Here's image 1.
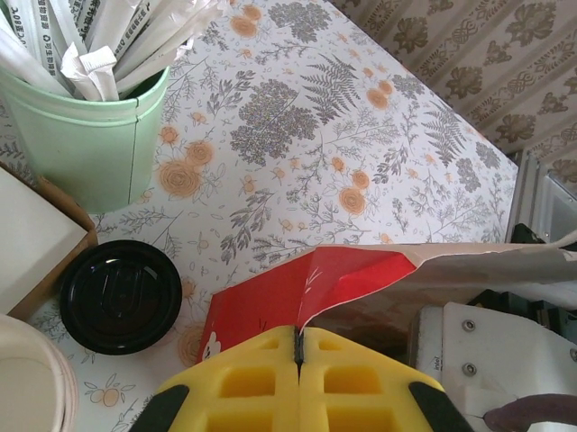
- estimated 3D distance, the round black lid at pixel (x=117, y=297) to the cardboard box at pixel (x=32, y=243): 7.4 cm
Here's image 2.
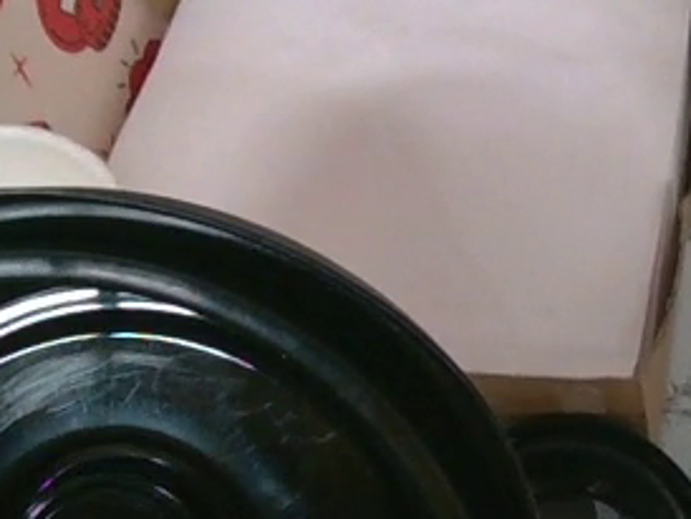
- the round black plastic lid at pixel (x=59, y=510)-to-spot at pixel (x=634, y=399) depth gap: 14.1 cm
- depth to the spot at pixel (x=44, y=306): 9.8 cm
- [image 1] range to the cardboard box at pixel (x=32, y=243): 26.2 cm
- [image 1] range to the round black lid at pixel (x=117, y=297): 29.0 cm
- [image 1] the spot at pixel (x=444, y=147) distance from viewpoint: 60.6 cm
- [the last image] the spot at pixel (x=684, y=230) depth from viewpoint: 32.0 cm
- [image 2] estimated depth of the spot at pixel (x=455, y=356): 27.1 cm
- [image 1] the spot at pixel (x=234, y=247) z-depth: 37.3 cm
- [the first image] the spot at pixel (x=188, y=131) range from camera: 40.7 cm
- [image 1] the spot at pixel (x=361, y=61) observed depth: 60.8 cm
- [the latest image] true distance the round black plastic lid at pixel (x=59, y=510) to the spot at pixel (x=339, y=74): 26.3 cm
